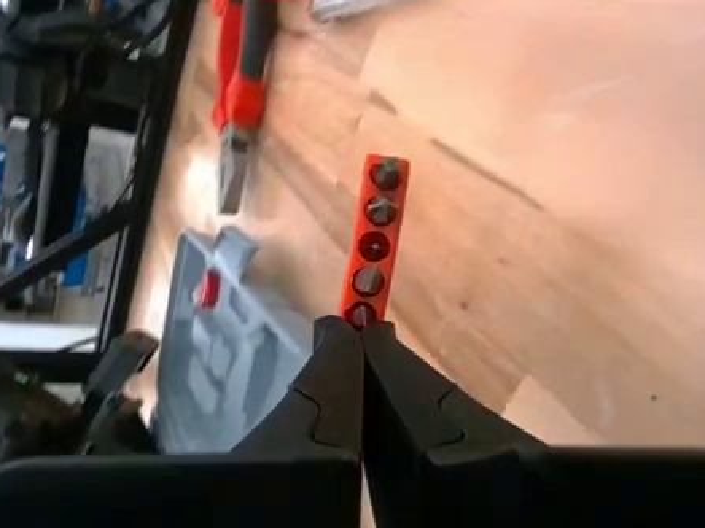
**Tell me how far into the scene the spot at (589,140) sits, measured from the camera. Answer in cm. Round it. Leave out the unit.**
11

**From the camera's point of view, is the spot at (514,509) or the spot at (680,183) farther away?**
spot at (680,183)

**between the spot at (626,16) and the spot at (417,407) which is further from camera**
spot at (626,16)

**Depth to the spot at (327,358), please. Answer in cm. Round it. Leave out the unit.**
9

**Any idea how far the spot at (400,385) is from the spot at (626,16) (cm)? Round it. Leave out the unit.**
9

